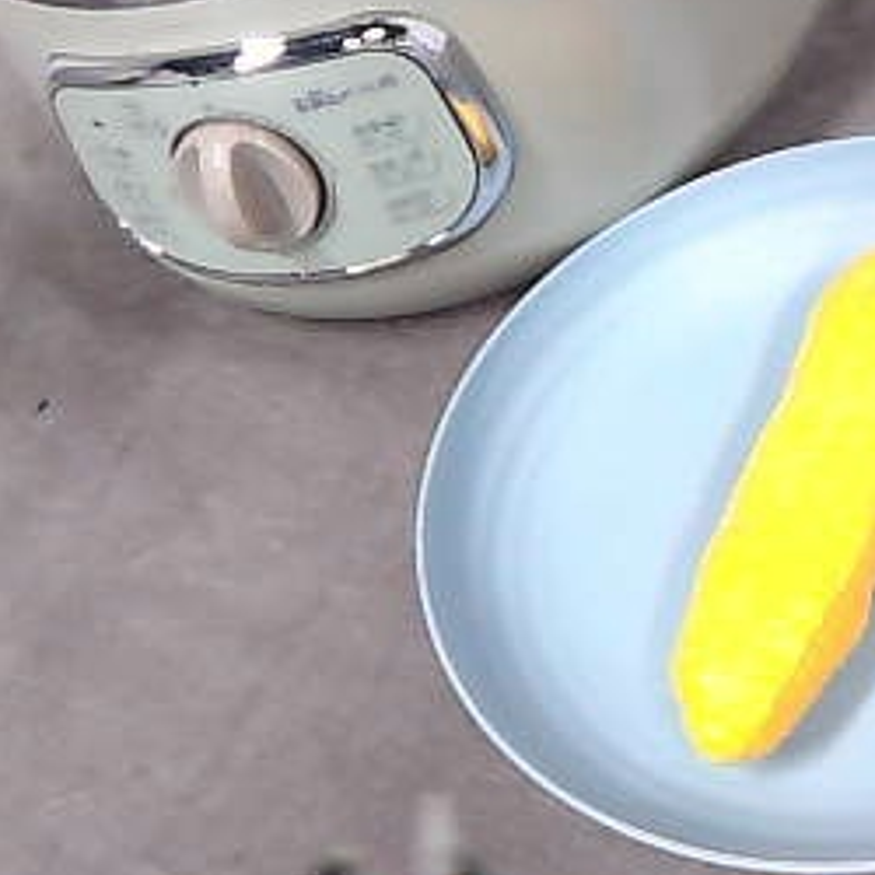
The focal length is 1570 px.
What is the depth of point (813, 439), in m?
0.355
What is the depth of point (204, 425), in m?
0.482
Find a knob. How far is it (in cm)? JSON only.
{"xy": [253, 187], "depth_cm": 40.0}
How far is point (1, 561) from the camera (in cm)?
48.4
